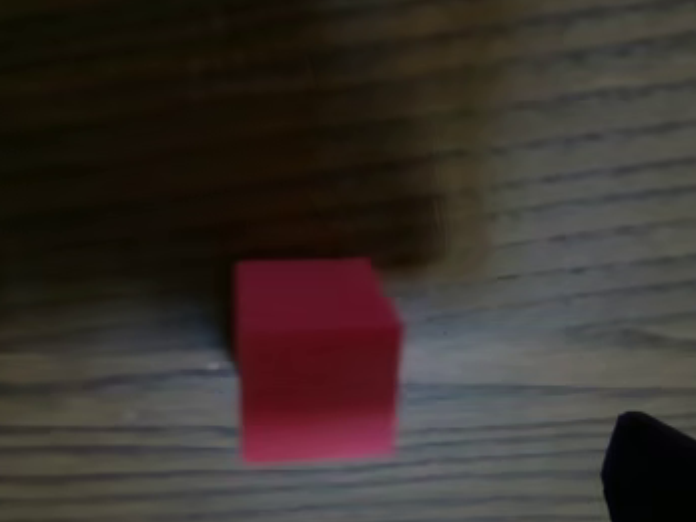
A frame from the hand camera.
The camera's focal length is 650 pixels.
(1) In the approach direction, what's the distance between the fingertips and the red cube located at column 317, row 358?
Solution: 0.9 cm
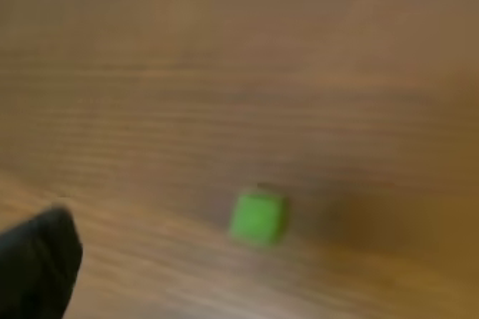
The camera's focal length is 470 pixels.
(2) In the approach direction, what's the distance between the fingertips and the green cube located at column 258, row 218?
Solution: 13.9 cm
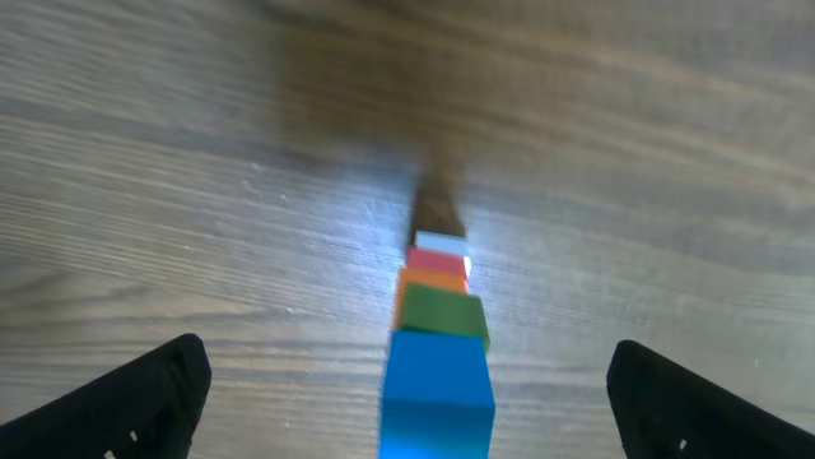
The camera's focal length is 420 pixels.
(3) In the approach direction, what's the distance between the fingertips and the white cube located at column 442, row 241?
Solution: 10.6 cm
